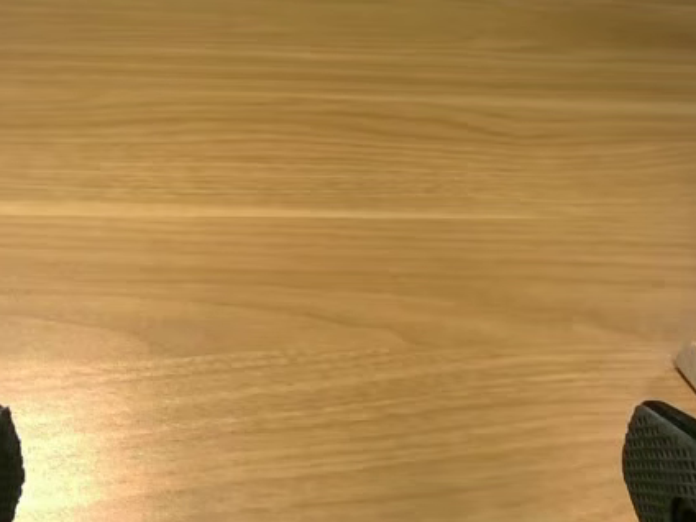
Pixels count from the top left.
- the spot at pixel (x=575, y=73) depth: 0.464 m
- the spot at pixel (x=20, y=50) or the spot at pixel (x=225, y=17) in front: the spot at pixel (x=20, y=50)
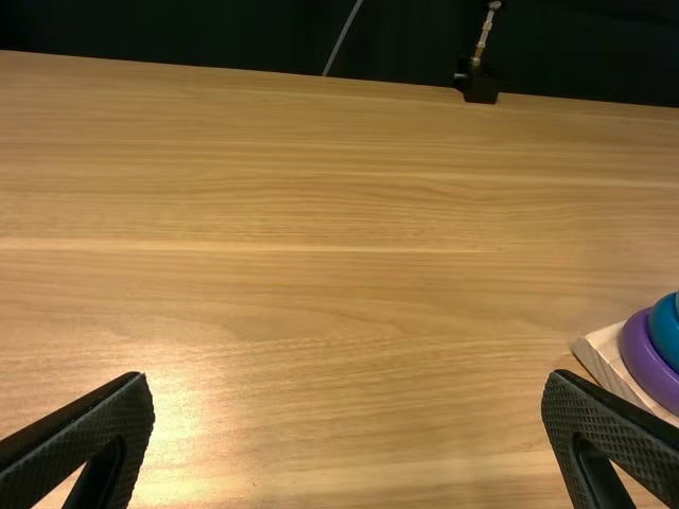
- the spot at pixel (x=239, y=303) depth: 0.266 m
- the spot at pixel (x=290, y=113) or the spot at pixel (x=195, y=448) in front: the spot at pixel (x=195, y=448)
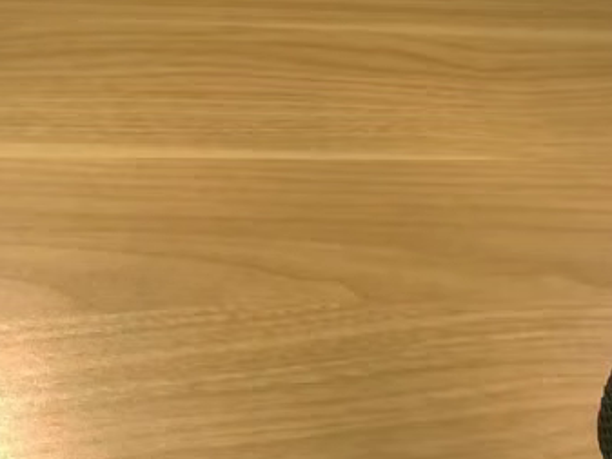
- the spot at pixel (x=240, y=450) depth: 0.223 m
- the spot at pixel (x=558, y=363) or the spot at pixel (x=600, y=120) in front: the spot at pixel (x=558, y=363)
